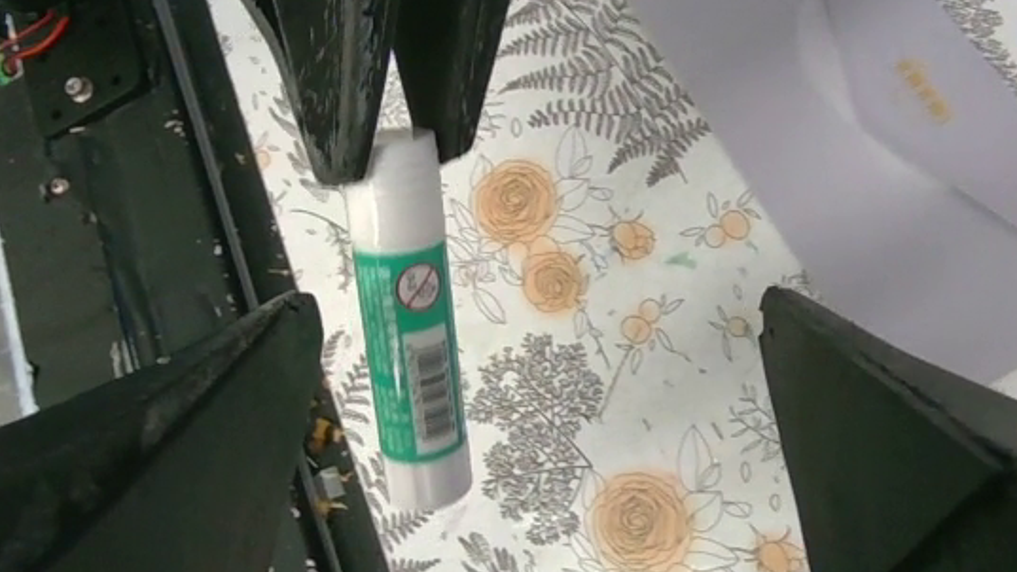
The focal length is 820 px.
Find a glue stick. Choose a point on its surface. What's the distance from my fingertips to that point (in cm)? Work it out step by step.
Where the fingertips would meet: pixel (537, 309), depth ≈ 14.9 cm
Glue stick: pixel (396, 199), depth ≈ 15.9 cm
Ahead = object depth - fingertip depth = 15.9 - 14.9 = 1.0 cm
Right of the fingertips ≈ -2.7 cm
Down from the fingertips ≈ -2.0 cm
Total distance = sqrt(ahead^2 + right^2 + down^2) = sqrt(1.0^2 + (-2.7)^2 + (-2.0)^2) = 3.5 cm
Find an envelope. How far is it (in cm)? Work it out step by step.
Location: (961, 241)
Edge pixels: (784, 239), (989, 67)
Span in pixels = sqrt((989 - 784)^2 + (239 - 67)^2) = 268 px
Actual span ≈ 11.0 cm
Depth = focal length * actual span / span in pixels = 820 * 11.0 / 268 = 33.7 cm
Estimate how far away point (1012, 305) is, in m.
0.313
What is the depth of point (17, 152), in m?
0.452
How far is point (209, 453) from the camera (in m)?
0.101
